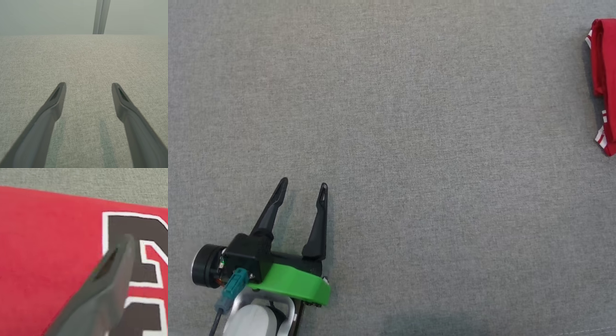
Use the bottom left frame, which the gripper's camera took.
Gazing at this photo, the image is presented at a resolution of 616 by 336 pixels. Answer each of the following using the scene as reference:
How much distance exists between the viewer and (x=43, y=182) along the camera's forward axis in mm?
235

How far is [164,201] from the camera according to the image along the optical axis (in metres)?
0.240

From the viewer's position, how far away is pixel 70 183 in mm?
238

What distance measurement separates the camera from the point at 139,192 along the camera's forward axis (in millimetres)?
242

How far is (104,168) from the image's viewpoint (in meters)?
0.253
